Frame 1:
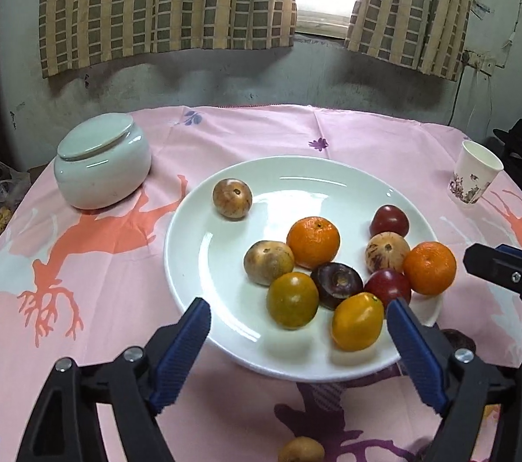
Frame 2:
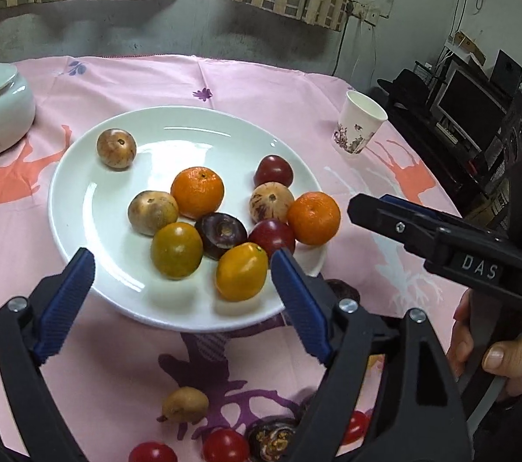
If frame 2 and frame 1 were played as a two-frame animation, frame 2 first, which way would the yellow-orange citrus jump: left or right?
Right.
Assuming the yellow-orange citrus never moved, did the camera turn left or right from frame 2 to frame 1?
Left.
